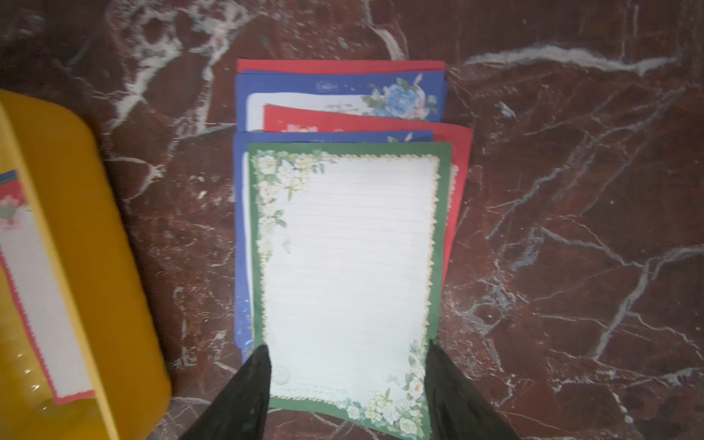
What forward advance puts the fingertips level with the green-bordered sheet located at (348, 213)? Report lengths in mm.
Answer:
130 mm in the pointing direction.
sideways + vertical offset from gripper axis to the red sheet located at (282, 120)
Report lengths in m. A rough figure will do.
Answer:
It's 0.06 m to the left and 0.06 m up.
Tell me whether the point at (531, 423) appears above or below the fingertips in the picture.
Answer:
In the picture, the point at (531, 423) is below the fingertips.
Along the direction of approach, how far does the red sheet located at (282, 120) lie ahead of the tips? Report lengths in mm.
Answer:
161 mm.
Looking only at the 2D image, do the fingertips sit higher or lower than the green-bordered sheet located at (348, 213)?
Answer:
The fingertips are lower in the 2D image.
